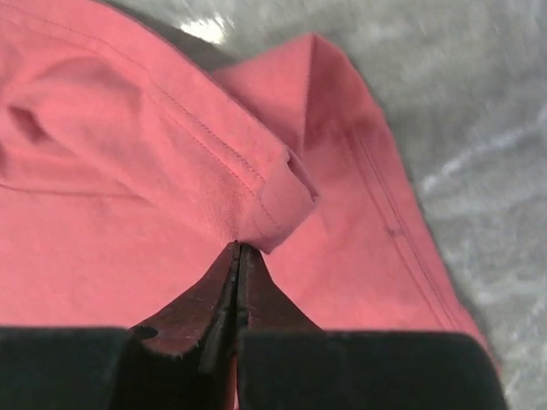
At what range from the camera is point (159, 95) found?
0.629ft

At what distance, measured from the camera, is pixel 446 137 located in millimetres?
192

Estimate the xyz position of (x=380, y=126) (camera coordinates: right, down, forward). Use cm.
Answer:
(4.7, -3.4, 19.1)

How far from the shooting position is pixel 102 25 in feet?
0.620

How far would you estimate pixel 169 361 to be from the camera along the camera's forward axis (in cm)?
4.2

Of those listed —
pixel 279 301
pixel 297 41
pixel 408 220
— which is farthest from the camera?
pixel 408 220

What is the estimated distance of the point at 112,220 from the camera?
0.751 feet

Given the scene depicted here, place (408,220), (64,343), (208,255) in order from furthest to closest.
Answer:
(208,255)
(408,220)
(64,343)

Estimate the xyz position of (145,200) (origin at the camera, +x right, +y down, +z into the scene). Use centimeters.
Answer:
(-6.6, -0.2, 22.2)

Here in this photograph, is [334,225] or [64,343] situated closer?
[64,343]

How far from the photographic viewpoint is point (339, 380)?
32 millimetres

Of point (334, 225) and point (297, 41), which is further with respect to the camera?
point (334, 225)

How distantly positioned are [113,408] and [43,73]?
21.1cm

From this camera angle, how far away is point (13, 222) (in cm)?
23.7

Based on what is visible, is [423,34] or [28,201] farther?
[28,201]

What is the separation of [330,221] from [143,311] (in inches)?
4.79

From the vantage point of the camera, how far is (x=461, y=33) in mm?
176

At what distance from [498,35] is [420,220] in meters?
0.084

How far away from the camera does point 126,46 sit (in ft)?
0.621

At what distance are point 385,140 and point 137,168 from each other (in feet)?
0.379

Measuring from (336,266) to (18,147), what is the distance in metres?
0.173

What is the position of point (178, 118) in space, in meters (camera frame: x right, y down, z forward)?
(-0.042, -0.038, 0.191)

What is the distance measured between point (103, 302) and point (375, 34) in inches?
7.99
